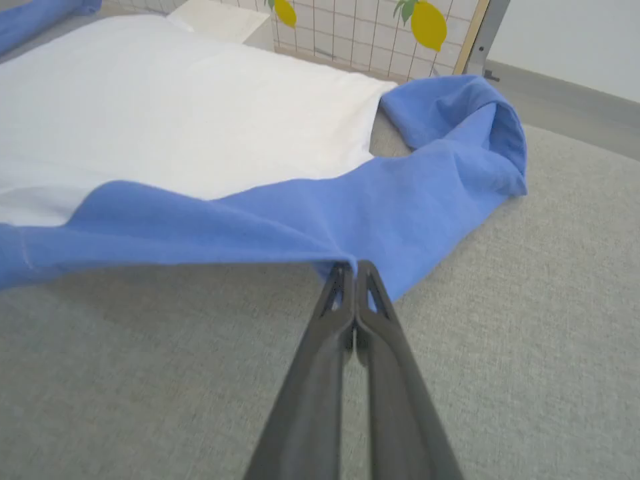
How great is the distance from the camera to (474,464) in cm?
15.6

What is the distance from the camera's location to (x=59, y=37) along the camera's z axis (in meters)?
0.34

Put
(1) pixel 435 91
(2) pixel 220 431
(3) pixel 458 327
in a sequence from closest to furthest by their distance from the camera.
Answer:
(2) pixel 220 431
(3) pixel 458 327
(1) pixel 435 91

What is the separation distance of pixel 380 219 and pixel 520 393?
4.86 inches

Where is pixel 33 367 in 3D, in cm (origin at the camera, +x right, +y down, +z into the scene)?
(-15.2, 6.7, 17.8)

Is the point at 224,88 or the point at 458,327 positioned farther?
the point at 224,88

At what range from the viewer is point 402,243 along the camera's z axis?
174 millimetres

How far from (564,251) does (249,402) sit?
0.23 meters

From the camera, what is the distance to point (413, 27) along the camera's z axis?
2.258 feet

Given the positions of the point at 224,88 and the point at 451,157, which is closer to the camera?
the point at 451,157

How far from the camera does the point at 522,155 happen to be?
23.6cm

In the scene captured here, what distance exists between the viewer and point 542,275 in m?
0.21

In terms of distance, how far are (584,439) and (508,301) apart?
0.08 meters

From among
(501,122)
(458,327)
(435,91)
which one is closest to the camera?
(458,327)

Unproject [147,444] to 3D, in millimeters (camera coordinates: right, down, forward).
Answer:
(-83, 99, 161)

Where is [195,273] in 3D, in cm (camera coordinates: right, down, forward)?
(-7.4, 2.0, 20.3)

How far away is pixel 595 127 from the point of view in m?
0.86

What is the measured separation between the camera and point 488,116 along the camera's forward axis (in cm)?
23.1

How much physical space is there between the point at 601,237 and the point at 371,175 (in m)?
0.18

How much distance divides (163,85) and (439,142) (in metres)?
0.24

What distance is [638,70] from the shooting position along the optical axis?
0.72 metres

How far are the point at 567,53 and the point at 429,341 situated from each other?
37.77 inches

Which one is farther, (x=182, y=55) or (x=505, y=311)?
(x=182, y=55)
